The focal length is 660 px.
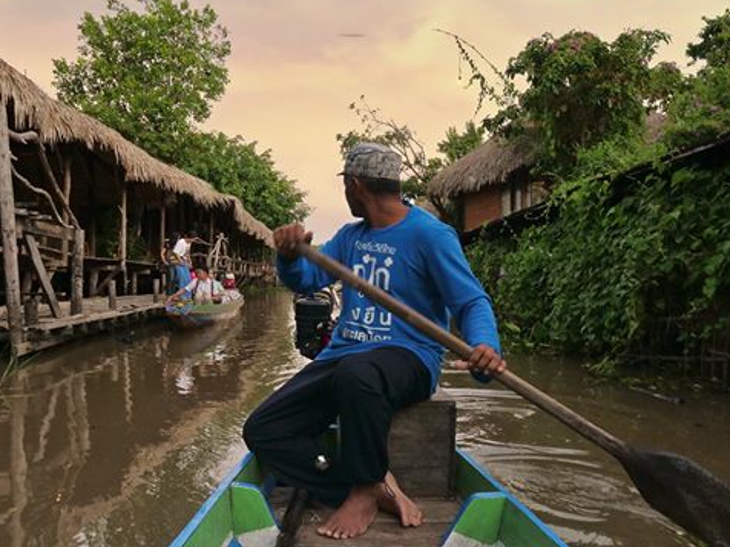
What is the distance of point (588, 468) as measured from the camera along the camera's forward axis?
13.3 feet

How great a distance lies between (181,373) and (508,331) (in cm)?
485

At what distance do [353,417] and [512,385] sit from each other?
642 mm

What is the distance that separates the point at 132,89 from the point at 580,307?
60.6 feet

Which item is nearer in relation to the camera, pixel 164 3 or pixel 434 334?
pixel 434 334

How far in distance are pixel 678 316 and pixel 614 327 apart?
639 millimetres

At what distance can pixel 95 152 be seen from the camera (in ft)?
33.4

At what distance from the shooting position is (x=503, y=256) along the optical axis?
11.1 meters

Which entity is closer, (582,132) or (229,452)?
(229,452)

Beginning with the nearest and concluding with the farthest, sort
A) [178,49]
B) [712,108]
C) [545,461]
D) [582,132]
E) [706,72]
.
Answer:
[545,461]
[712,108]
[706,72]
[582,132]
[178,49]

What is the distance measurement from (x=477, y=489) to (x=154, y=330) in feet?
33.9

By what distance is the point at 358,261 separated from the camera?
281cm

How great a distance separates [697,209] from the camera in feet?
18.8

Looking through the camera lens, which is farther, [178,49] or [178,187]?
[178,49]

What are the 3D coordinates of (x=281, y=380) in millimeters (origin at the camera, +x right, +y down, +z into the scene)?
(-886, 1140, 6837)

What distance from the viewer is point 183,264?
1221cm

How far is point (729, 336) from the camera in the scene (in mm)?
5885

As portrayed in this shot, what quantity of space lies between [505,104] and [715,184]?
8.81 m

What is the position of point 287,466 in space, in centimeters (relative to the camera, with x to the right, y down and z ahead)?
(-31, 77, 254)

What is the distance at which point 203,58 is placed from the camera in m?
24.6

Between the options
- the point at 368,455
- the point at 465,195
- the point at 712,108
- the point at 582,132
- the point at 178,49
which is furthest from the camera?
the point at 178,49

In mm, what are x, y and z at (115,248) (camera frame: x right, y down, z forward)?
(-6290, -578, 16470)

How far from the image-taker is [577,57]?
39.8 feet
